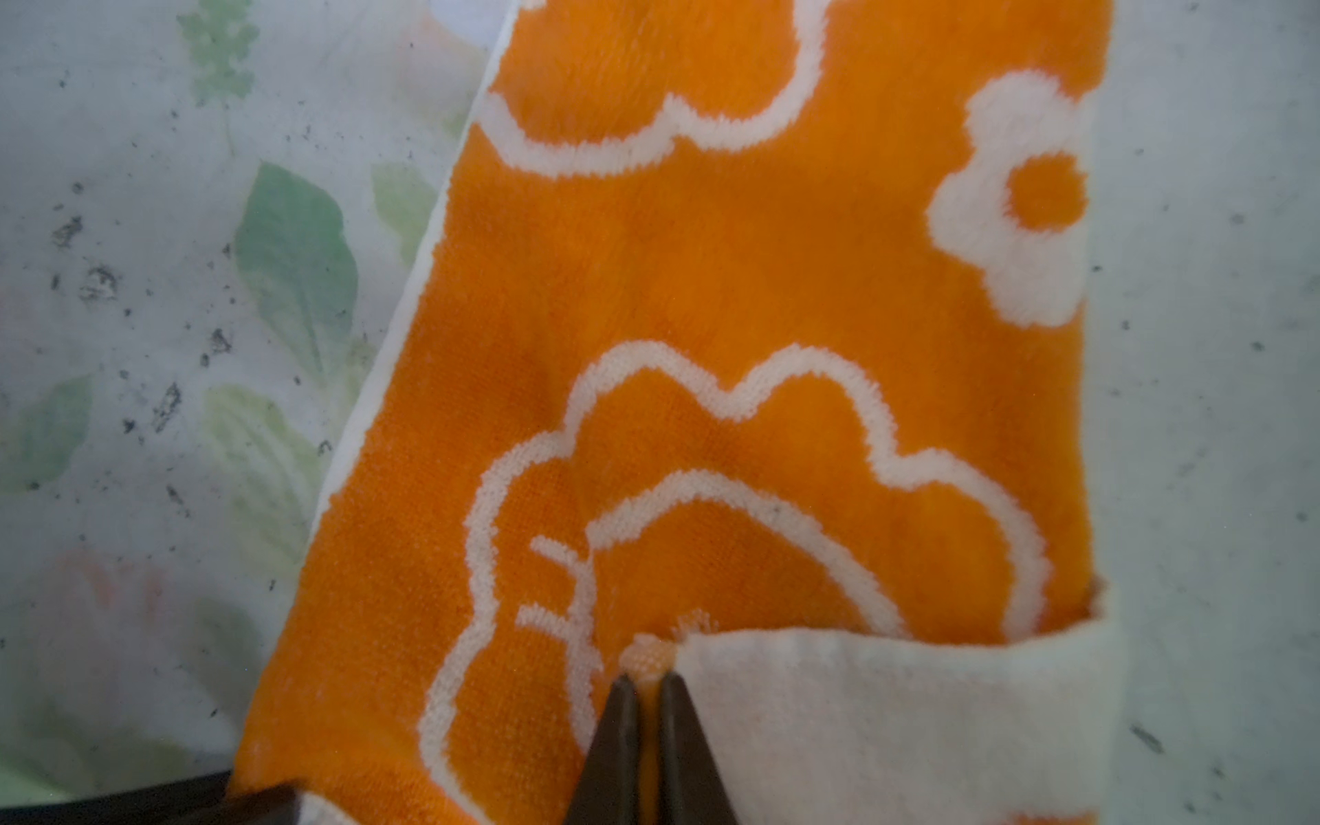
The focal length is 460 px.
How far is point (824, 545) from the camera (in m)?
0.10
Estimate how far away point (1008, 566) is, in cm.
9.3
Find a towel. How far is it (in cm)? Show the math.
Position in the image: (708, 445)
Edges: (353, 412), (1079, 412)
Span in pixels = 1079 - 353 = 726 px
True span: about 16.5 cm
Distance from the camera = focal length * true span / span in pixels = 460 * 16.5 / 726 = 10.5 cm
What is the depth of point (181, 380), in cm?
12.0
